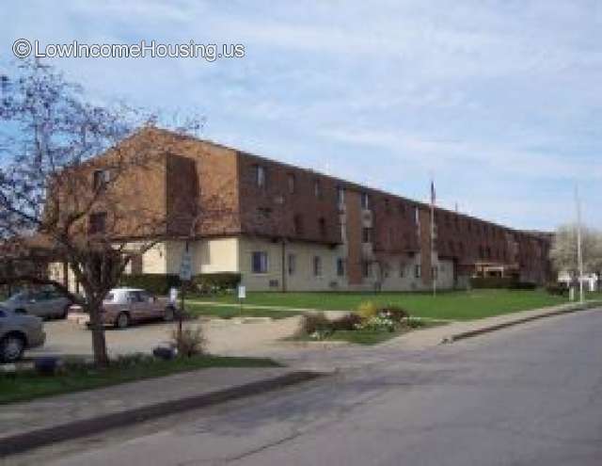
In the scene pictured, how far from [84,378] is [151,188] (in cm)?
542

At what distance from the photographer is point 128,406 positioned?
44.2 feet

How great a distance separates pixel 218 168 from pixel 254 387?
139 ft

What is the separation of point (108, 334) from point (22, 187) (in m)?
19.0

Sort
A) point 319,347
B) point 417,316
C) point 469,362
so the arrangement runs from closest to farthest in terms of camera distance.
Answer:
point 469,362, point 319,347, point 417,316

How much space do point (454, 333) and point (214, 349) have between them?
7.76 m

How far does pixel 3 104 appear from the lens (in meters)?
16.6

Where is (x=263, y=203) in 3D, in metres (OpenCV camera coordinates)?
(-2.17, -1.70, 59.22)

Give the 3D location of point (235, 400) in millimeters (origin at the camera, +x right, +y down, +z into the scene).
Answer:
(-994, 2547, 15406)

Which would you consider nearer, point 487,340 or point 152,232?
point 152,232

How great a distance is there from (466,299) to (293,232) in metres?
11.9

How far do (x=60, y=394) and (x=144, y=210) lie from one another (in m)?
4.69

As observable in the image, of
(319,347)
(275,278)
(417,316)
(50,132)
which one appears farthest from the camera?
(275,278)

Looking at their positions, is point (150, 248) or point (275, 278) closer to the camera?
point (150, 248)

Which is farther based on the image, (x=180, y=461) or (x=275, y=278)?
(x=275, y=278)

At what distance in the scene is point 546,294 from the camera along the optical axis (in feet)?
262

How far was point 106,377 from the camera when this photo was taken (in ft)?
55.4

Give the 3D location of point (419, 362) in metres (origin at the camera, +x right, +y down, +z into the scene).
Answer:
(2.51, 2.76, 21.53)

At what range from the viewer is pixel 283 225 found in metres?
61.8

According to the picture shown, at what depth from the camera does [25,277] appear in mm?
17594

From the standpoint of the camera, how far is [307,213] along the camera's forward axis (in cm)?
6638

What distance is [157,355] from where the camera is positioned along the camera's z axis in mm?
20656

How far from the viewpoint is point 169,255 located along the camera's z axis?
5619 centimetres
